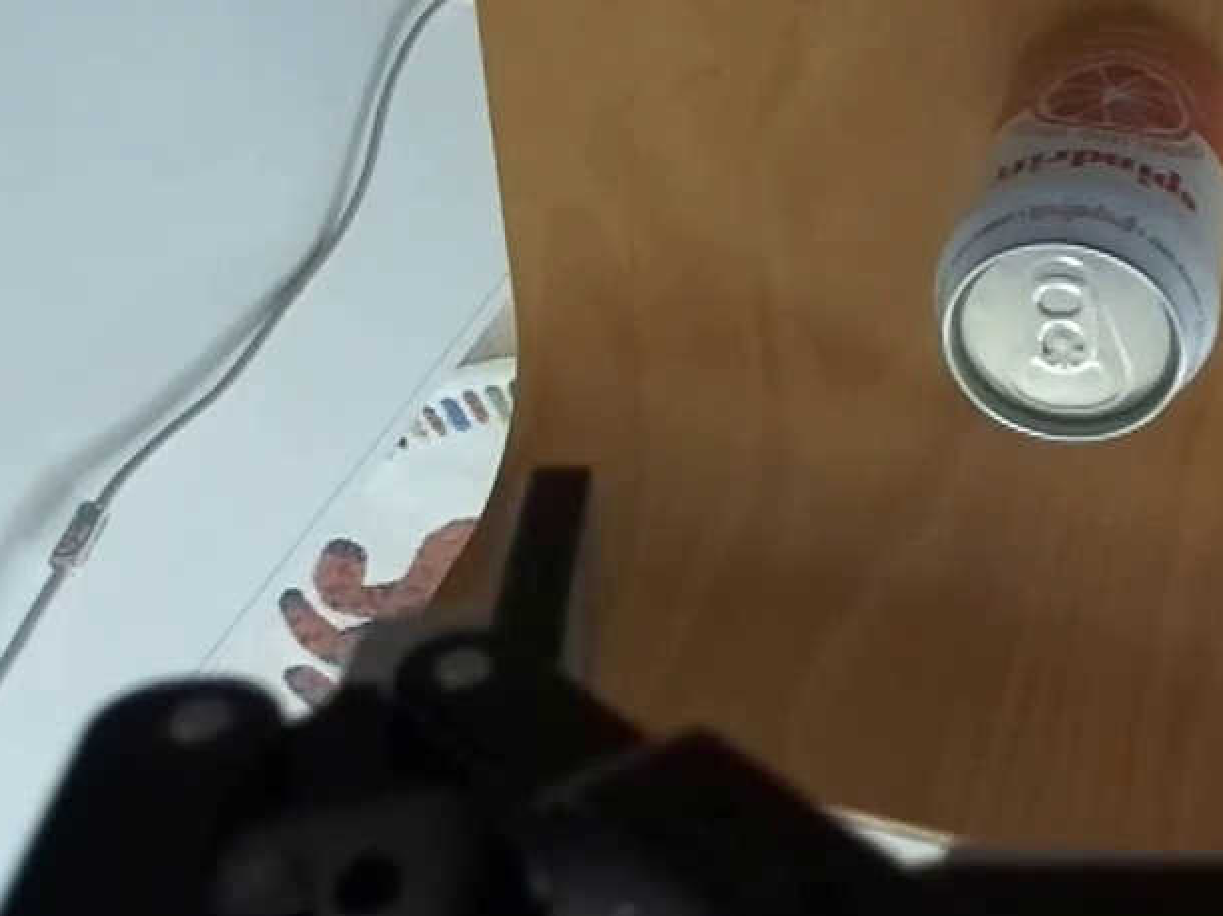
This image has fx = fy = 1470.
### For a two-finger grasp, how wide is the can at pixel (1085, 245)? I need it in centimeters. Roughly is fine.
About 6cm

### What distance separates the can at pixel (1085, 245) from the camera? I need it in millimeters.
About 330mm

